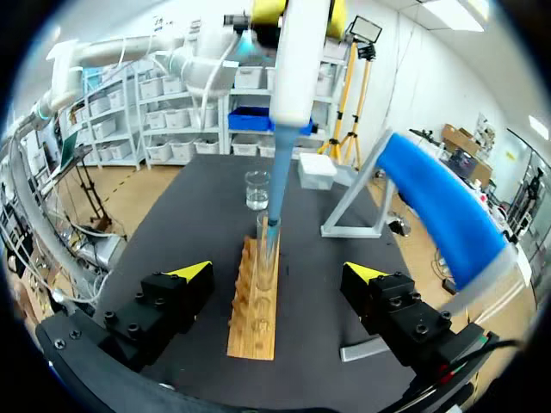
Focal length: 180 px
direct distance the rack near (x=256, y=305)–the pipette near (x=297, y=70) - 0.242 meters
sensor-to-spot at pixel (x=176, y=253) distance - 0.339 meters
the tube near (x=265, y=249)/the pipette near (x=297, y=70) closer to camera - The pipette
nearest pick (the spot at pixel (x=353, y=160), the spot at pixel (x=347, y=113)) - The spot at pixel (x=347, y=113)
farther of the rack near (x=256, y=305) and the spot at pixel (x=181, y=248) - The spot at pixel (x=181, y=248)
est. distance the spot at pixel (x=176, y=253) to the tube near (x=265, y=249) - 0.278 meters
